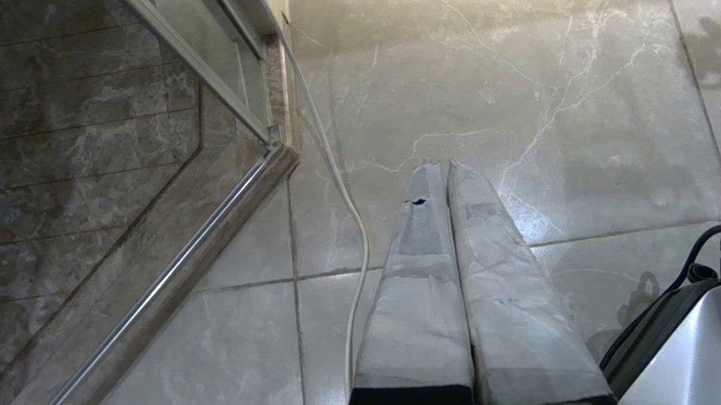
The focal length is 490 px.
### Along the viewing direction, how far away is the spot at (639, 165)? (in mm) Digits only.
610

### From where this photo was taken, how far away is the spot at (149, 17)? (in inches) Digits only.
14.1

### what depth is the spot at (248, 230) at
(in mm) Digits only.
649

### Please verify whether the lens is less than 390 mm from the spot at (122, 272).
No.

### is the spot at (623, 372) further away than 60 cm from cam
No.

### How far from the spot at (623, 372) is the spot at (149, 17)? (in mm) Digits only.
432

